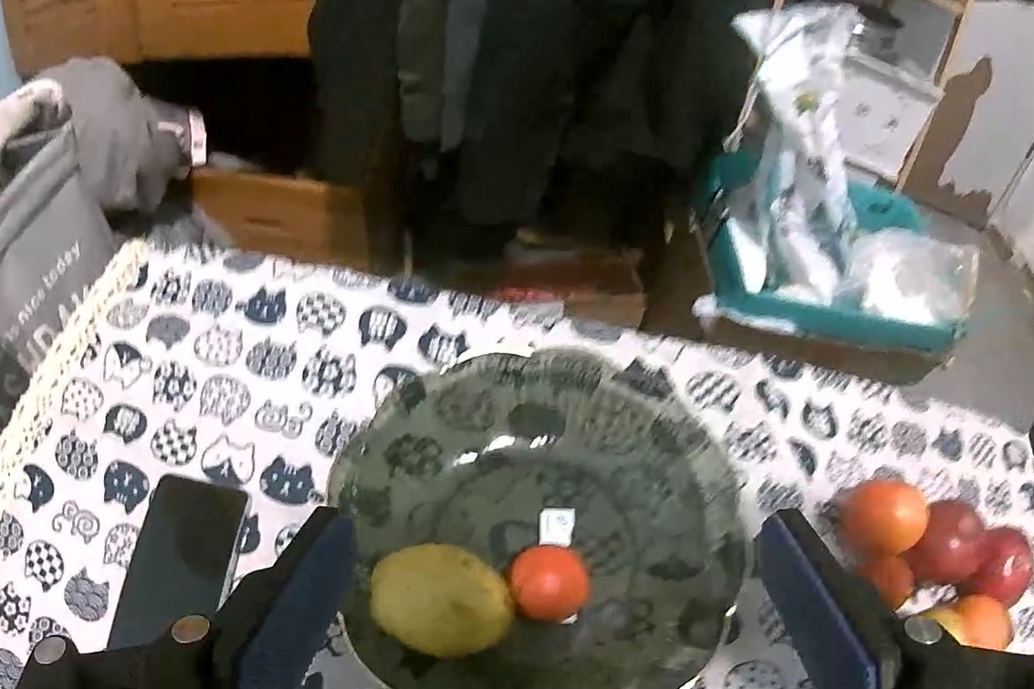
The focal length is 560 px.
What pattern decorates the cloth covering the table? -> The cloth is printed with cat figures in various dark and patterned designs on a pale background.
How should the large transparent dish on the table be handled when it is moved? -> Keep it level and grip gently.
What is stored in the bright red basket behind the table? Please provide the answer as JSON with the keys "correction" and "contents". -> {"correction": "The basket behind the table is teal, not bright red.", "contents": "plastic bags or wrapping"}
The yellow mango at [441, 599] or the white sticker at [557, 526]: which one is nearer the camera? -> the yellow mango
